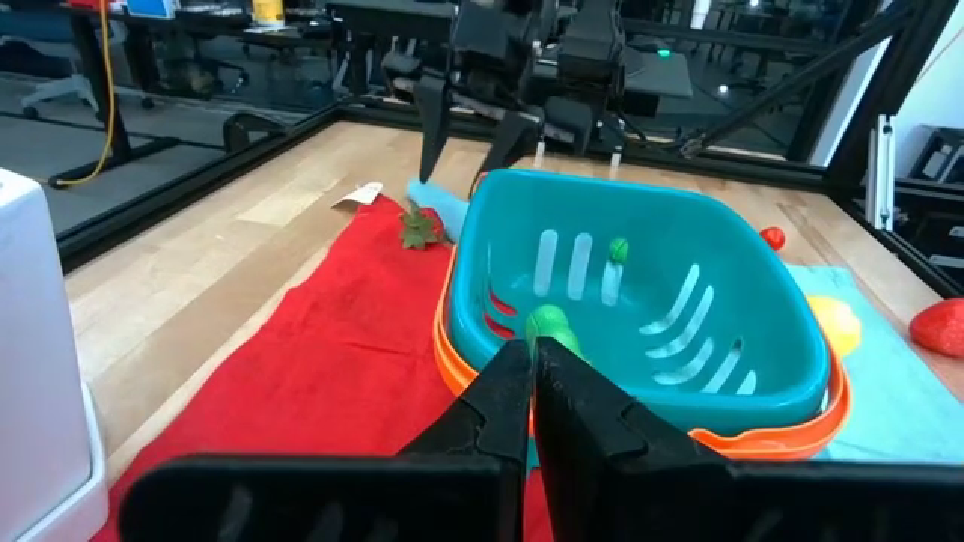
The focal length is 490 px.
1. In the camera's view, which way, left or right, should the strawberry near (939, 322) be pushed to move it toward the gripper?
Left.
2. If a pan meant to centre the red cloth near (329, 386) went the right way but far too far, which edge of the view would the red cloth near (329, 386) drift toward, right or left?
Right.
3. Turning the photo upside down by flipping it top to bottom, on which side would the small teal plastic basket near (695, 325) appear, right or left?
Right.
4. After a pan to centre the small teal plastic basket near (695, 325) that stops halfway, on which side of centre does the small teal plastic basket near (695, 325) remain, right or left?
Right.
